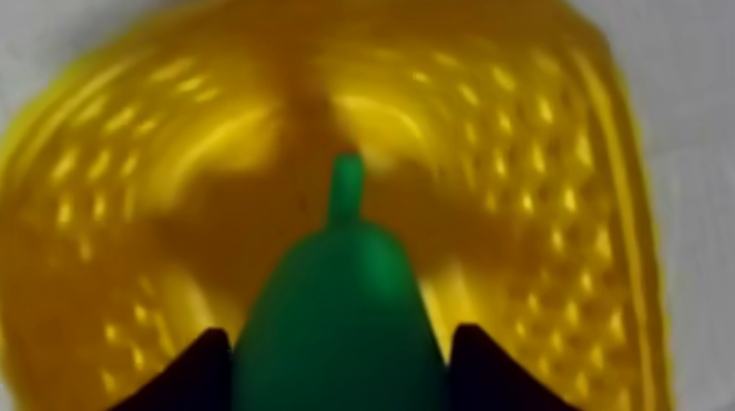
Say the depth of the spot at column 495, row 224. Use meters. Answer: ~0.212 meters
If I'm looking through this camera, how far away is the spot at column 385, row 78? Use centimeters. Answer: ~20.8 centimeters
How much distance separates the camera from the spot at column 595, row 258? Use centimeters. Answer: ~16.8 centimeters
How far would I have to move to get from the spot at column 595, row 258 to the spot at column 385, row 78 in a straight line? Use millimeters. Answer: ~101 millimeters
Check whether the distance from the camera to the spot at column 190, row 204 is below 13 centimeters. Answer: Nope
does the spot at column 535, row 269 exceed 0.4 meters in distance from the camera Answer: Nope
